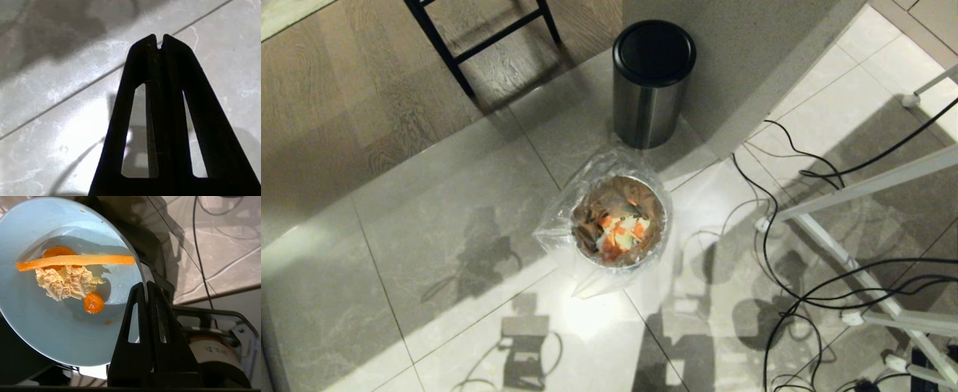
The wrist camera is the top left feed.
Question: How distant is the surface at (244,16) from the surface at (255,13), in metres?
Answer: 0.020

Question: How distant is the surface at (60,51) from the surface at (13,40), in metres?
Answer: 0.082

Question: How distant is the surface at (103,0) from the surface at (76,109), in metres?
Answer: 0.193

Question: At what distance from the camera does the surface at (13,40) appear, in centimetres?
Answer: 70.1

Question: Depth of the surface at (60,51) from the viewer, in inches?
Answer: 27.6

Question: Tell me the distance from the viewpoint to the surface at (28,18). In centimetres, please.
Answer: 70.4

